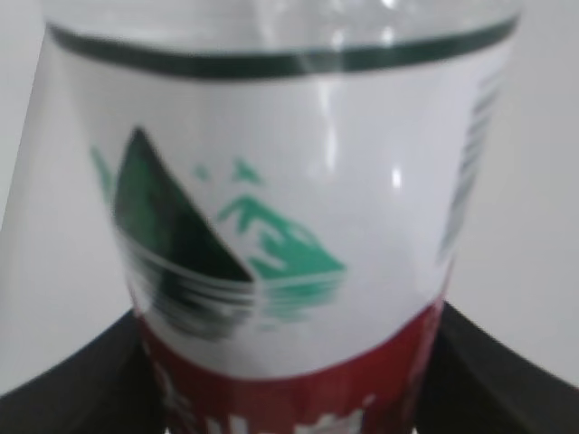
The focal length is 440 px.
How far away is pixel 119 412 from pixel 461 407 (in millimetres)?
59

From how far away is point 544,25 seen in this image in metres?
0.258

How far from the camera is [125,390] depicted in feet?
0.252

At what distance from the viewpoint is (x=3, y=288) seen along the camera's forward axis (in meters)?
0.271

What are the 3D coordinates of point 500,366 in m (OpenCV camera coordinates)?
(0.036, 0.029, 0.078)

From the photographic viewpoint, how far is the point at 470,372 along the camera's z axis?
7.8 cm

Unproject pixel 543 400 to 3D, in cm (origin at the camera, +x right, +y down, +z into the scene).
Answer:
(3.7, 3.0, 6.7)

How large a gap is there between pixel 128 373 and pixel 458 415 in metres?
0.060

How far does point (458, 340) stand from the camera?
3.40 inches

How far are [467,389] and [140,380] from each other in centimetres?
5.9

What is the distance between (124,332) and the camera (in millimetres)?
87

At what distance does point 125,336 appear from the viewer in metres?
0.085

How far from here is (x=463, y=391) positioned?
0.262 ft

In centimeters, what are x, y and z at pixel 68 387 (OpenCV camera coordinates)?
(-3.5, 2.9, 6.9)

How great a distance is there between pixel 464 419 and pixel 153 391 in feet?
0.198

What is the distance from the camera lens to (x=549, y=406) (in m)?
0.065
